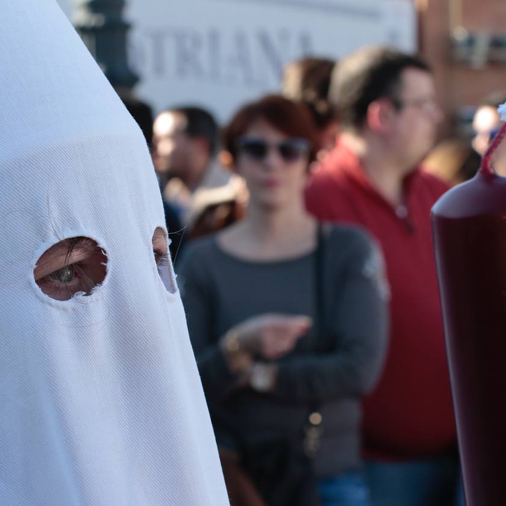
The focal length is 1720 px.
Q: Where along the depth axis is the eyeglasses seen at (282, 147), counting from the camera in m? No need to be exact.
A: The camera is 3.2 meters from the eyeglasses seen at (282, 147).
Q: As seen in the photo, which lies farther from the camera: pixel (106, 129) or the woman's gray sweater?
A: The woman's gray sweater is more distant.
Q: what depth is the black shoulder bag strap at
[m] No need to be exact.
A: Roughly 3.1 meters from the viewpoint.
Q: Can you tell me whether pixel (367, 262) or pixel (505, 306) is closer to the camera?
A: Should be pixel (505, 306).
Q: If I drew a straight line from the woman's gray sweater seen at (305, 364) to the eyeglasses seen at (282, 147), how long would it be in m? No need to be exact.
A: Roughly 0.5 meters in a straight line.
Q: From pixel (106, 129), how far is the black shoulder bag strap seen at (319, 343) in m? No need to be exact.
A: Close to 1.3 meters.
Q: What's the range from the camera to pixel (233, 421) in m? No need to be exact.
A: Approximately 3.0 meters.
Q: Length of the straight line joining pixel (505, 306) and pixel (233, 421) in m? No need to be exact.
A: Around 1.4 meters, point to point.
